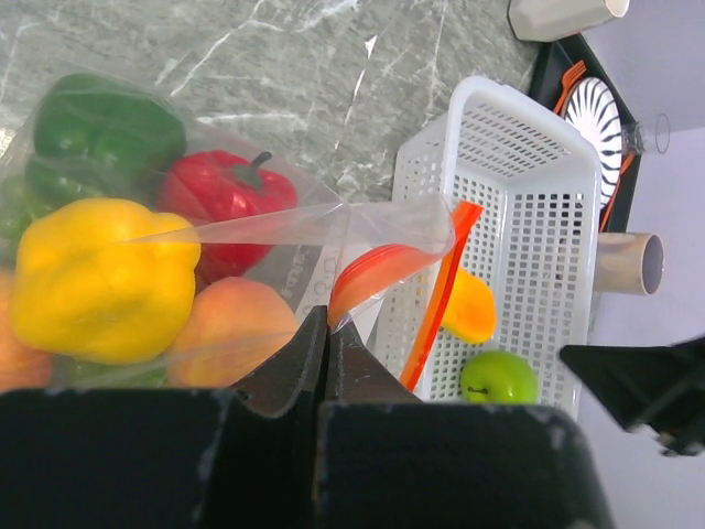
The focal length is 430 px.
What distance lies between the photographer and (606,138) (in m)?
0.701

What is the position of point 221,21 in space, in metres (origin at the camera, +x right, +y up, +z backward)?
(-0.097, 0.184, -0.320)

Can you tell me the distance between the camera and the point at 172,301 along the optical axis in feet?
0.688

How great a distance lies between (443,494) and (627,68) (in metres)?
0.886

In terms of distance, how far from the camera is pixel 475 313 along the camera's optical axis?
0.432 metres

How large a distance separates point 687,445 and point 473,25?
1.504 feet

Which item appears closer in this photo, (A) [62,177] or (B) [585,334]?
(A) [62,177]

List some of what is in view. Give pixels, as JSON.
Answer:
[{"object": "zip-top bag", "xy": [364, 226]}]

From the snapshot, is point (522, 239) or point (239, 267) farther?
point (522, 239)

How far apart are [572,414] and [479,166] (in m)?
0.296

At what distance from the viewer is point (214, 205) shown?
24.9 cm

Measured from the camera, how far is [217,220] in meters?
0.250

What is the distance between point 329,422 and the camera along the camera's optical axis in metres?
0.033

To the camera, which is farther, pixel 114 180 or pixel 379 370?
pixel 114 180

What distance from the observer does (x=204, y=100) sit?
316mm

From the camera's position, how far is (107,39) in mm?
276

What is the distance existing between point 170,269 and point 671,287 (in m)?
0.811

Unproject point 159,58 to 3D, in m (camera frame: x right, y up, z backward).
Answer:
(-0.133, 0.144, -0.295)
